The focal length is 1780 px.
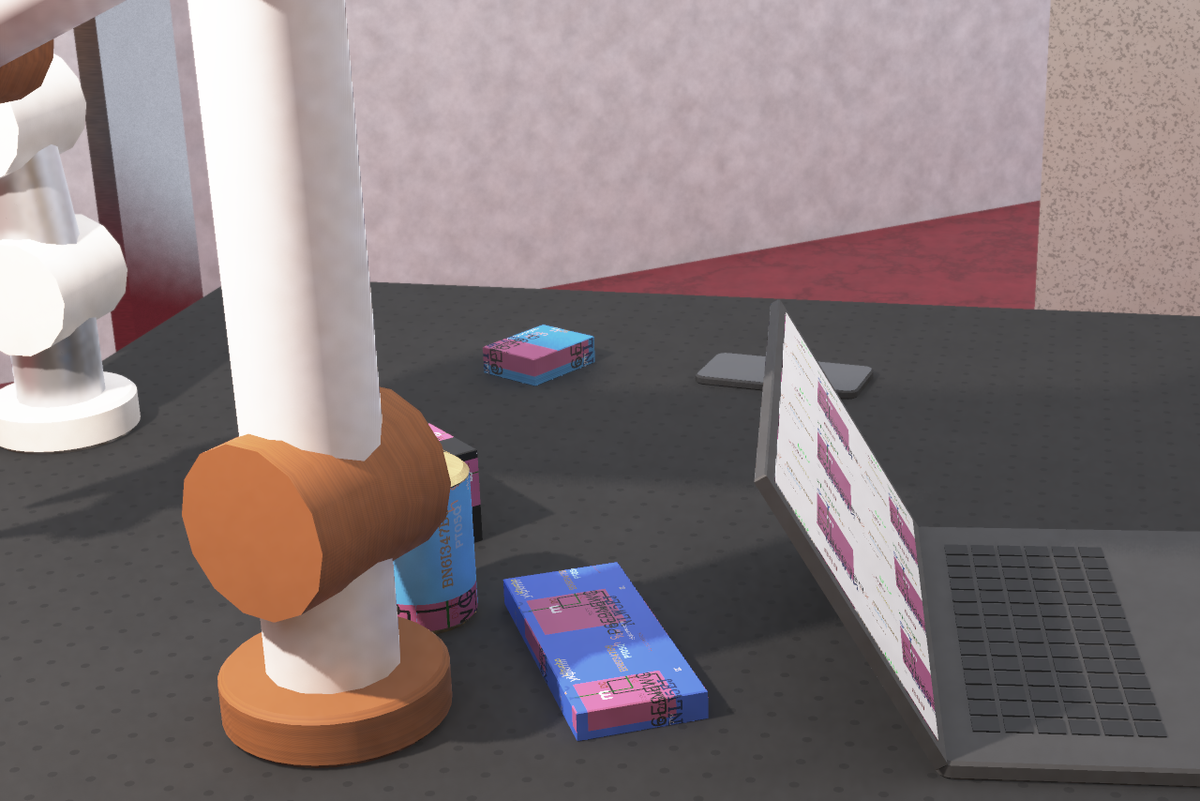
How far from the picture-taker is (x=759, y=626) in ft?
3.980

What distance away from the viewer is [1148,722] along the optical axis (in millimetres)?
1053

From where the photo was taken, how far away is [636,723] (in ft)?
3.560

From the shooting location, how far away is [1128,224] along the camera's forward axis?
7.562ft

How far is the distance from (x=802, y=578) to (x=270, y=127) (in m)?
0.533

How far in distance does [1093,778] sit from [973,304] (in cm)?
316.7

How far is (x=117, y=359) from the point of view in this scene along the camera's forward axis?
5.939 feet

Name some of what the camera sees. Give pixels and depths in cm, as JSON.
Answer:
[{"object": "laptop", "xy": [988, 608], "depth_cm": 119.8}]

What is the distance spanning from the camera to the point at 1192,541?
128.9 centimetres

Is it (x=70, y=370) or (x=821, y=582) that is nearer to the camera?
(x=821, y=582)

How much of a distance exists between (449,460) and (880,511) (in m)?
0.297

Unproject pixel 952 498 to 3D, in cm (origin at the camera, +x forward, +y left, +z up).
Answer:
(140.7, -27.9, -7.7)

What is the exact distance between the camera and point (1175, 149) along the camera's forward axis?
7.410 feet

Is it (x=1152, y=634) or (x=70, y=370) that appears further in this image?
(x=70, y=370)

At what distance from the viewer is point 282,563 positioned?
3.348ft

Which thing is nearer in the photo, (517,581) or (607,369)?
(517,581)

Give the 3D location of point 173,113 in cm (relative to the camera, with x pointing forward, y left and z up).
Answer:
(338.3, 80.8, 54.3)

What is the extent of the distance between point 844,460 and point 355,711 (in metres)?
0.369
